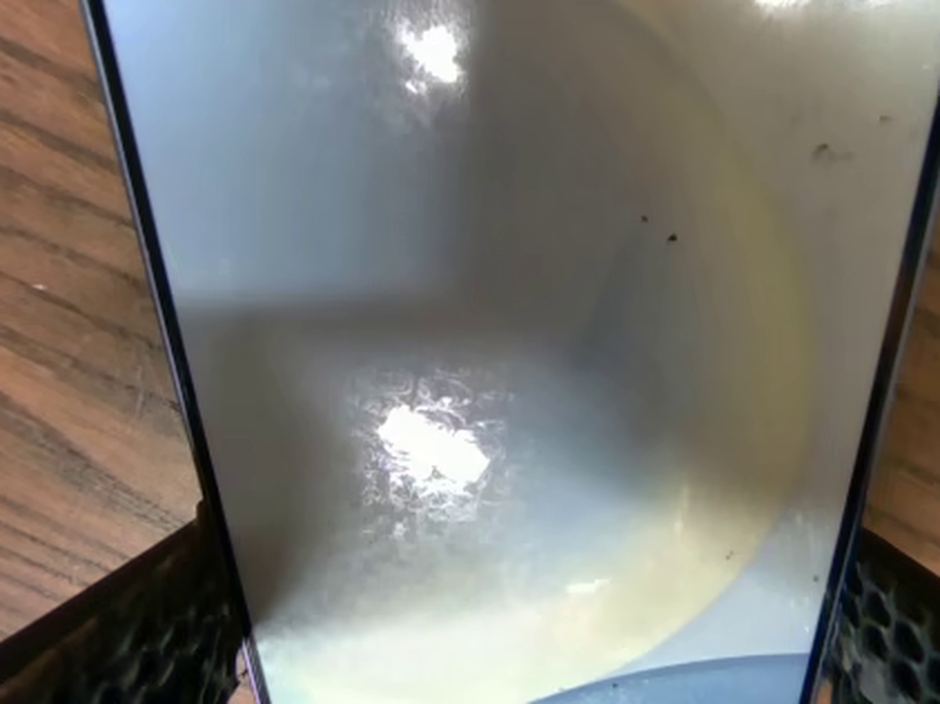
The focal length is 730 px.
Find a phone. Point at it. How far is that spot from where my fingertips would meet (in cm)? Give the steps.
Where the fingertips would meet: at (535, 560), depth ≈ 9.5 cm
Phone: at (533, 177), depth ≈ 6.8 cm
Forward = object depth − fingertip depth = 6.8 − 9.5 = -2.7 cm
Right of the fingertips ≈ 0.0 cm
Down from the fingertips ≈ -4.6 cm
Distance = √(forward² + right² + down²) = √((-2.7)² + 0.0² + (-4.6)²) = 5.3 cm
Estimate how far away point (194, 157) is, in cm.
6.5
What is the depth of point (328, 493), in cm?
8.0
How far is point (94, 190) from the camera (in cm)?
7.6
